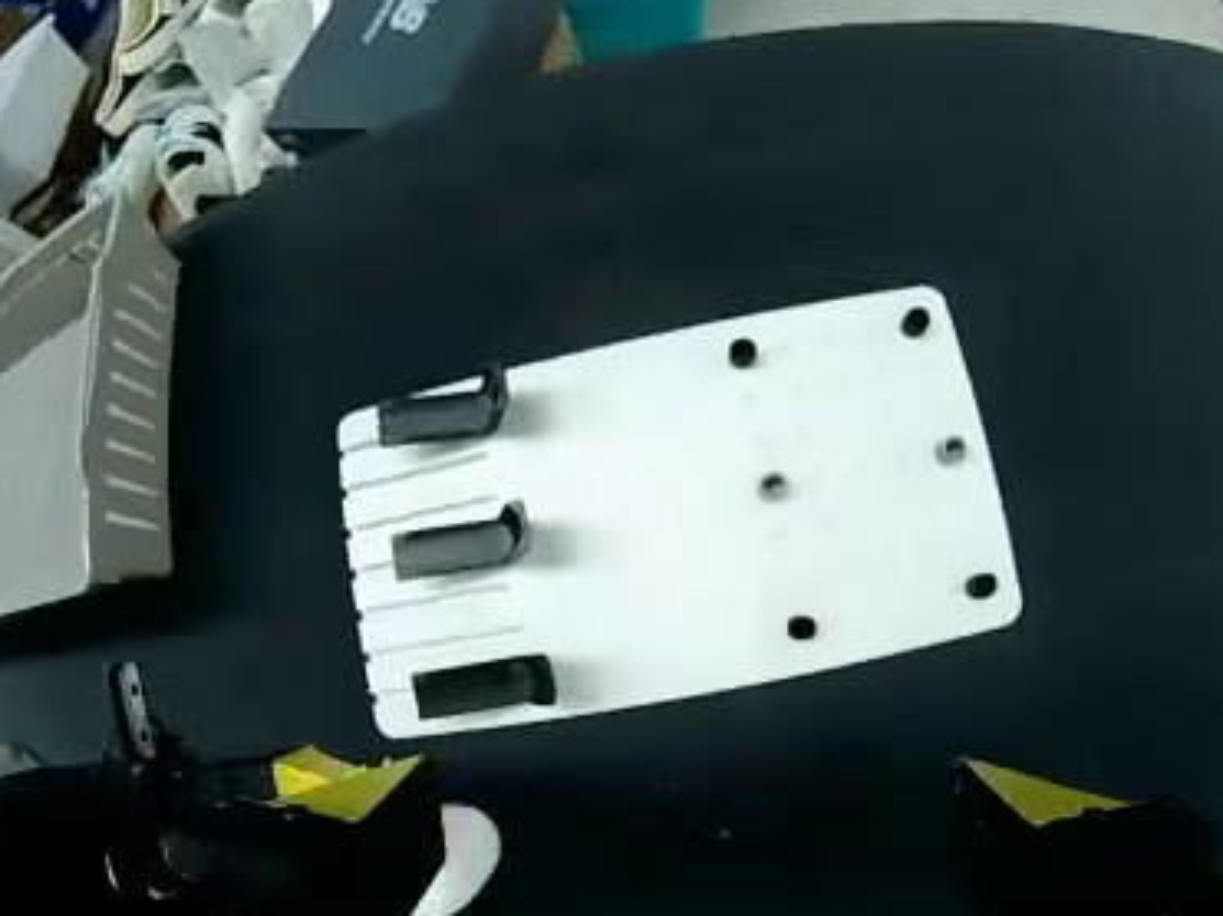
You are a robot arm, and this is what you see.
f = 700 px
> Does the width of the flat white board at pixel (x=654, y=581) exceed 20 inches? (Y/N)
N
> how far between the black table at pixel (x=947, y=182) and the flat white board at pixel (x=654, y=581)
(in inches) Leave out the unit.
9.9
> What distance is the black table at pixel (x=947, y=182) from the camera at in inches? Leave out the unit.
12.4
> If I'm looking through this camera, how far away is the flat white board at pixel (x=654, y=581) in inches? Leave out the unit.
11.6
